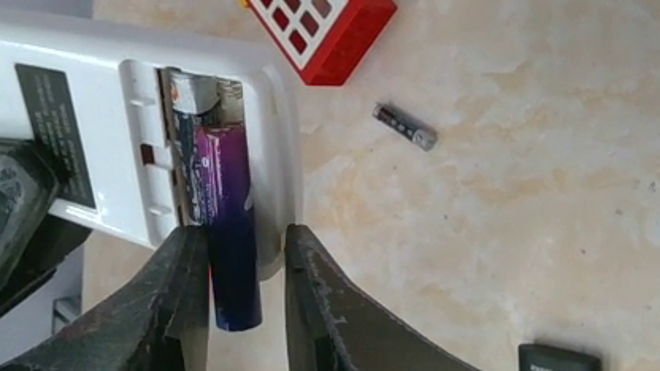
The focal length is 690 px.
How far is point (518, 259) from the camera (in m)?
0.35
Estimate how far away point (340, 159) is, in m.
0.44
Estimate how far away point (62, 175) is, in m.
0.17
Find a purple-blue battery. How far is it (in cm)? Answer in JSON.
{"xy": [221, 140], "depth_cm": 13.9}
